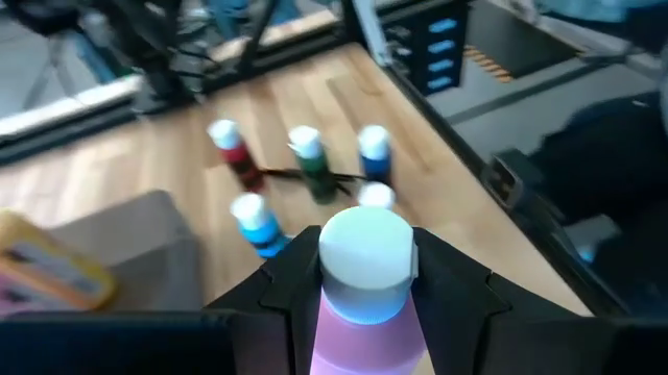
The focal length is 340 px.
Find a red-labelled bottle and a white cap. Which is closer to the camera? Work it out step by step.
Red-labelled bottle: pixel (223, 129), depth ~ 37.2 cm
White cap: pixel (374, 135), depth ~ 31.8 cm
Depths: 31.8 < 37.2
Closer: white cap
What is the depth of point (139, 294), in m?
0.375
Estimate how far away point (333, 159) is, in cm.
45.1
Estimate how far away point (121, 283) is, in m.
0.388
